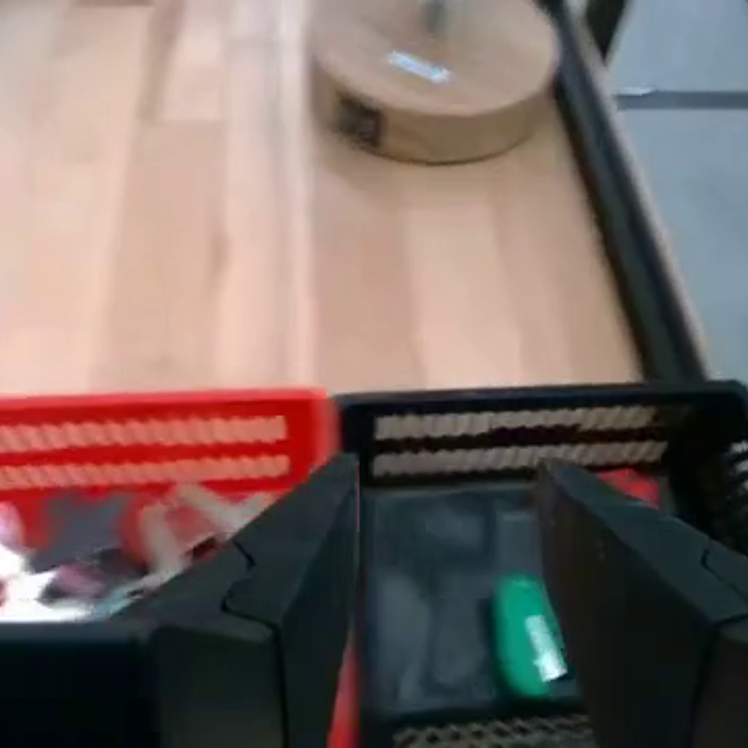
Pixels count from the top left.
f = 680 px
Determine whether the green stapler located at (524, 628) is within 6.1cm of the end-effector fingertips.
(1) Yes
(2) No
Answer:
(2)
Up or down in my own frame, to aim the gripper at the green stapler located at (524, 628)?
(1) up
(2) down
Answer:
(2)
